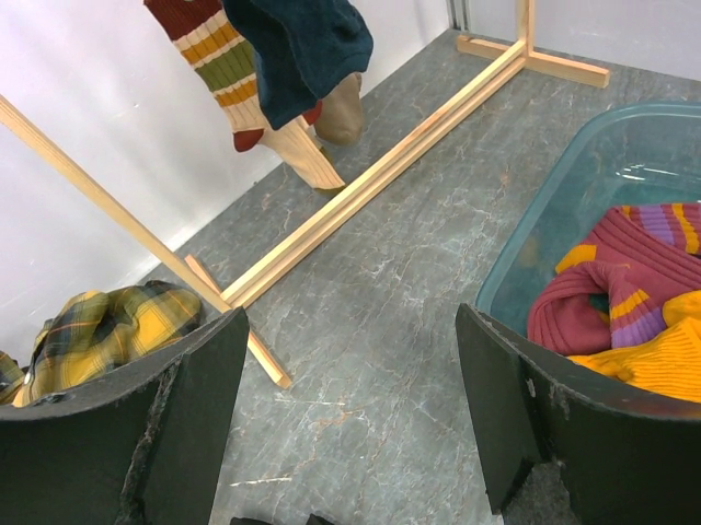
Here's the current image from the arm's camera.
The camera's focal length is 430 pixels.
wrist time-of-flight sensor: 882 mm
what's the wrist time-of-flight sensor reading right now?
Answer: 882 mm
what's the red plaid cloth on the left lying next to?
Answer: the plaid cloth is actually yellow and dark, not red, and it's by the foot of the wooden rack.
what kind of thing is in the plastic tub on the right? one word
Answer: clothes
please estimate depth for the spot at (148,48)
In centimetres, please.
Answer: 54.9 centimetres
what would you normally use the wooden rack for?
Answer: it's normally used for hanging up clothes.
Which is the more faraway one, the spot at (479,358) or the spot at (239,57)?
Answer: The spot at (239,57)
